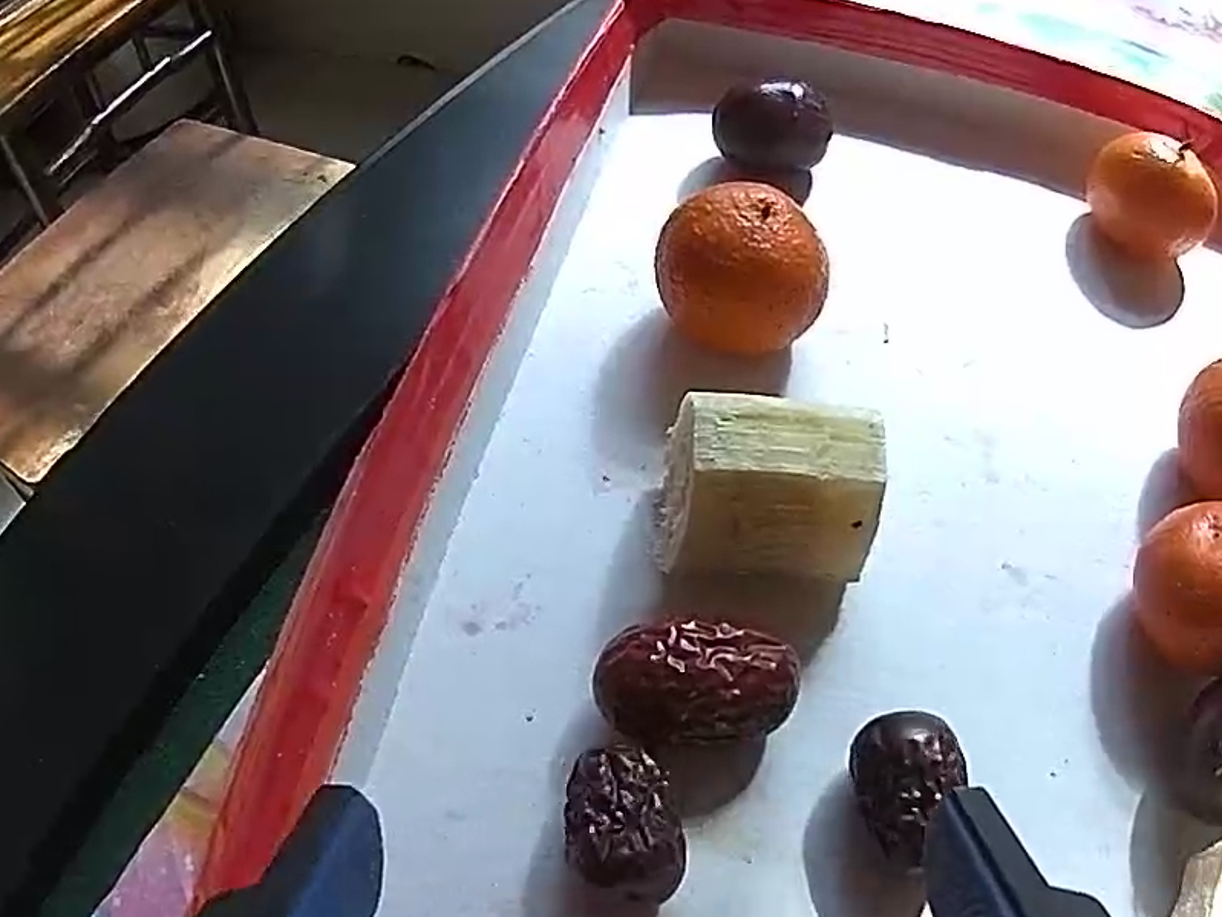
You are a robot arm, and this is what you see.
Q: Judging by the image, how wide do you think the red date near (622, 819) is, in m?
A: That'd be about 0.018 metres.
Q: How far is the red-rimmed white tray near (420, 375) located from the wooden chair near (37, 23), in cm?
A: Just about 130.2 centimetres.
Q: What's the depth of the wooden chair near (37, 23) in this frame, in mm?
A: 931 millimetres or so.
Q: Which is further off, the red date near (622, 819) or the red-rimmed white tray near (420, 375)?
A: That would be the red-rimmed white tray.
